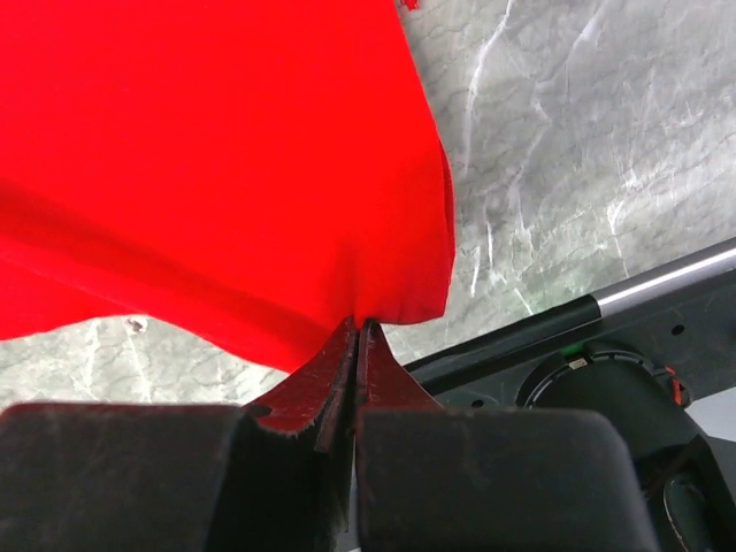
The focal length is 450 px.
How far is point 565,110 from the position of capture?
0.17 metres

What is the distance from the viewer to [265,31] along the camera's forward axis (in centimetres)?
13.3

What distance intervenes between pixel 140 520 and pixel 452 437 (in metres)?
0.02

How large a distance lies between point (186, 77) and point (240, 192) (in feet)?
0.12

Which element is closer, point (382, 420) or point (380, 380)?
point (382, 420)

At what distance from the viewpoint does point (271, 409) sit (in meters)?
0.07

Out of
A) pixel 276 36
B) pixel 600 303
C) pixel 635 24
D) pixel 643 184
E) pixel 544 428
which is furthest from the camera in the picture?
pixel 600 303

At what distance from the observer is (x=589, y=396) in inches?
7.42

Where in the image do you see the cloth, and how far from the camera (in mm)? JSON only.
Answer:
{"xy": [207, 150], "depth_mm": 143}

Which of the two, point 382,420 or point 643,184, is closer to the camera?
point 382,420

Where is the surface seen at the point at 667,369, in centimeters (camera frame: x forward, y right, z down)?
(22.7, 14.8, 4.9)

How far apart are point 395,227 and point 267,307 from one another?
0.06 metres

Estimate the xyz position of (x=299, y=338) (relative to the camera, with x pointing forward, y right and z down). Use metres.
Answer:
(0.171, -0.029, 0.025)

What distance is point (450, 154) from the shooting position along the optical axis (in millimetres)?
171

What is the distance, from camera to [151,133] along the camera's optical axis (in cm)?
13.9

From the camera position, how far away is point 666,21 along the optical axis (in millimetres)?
157

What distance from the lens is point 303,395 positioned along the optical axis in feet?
0.27

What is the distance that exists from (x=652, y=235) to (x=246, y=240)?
6.79 inches
